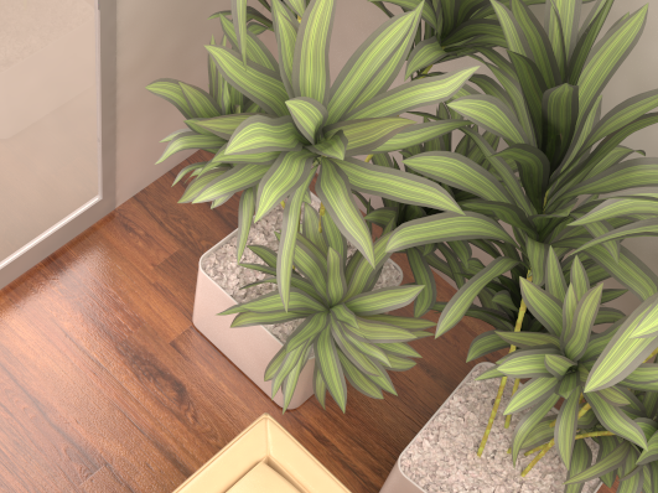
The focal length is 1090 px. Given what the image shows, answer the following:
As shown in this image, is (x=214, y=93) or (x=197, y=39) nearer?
(x=214, y=93)

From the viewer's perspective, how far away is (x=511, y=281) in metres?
2.60

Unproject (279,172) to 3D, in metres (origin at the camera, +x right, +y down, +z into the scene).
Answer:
(-0.09, -0.13, 1.93)

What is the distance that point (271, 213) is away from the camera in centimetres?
312

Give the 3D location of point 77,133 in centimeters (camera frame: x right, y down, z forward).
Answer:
(-68, -31, 292)

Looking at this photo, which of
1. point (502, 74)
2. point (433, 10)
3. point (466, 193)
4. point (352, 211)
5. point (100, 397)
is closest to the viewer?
point (352, 211)

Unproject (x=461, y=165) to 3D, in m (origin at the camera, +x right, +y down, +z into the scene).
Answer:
(0.26, -0.16, 2.17)

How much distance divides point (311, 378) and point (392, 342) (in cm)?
62

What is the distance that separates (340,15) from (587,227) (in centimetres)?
125

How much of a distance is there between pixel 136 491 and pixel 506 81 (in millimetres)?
1476

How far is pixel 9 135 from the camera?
2.68m

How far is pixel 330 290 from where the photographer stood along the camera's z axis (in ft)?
8.25

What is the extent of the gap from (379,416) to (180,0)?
1.28 metres

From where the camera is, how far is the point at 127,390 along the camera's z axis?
120 inches

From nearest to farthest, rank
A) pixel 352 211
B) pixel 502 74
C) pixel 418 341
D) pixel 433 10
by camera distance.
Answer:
pixel 352 211, pixel 502 74, pixel 433 10, pixel 418 341

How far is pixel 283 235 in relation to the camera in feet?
6.88

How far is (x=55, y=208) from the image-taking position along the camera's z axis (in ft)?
10.1

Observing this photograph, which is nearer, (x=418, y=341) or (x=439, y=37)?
(x=439, y=37)

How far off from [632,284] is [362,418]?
117cm

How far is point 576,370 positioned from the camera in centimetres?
193

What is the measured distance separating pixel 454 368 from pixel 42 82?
4.76 feet

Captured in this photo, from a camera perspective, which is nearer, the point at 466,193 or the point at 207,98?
the point at 207,98

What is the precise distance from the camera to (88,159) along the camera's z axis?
3.05m
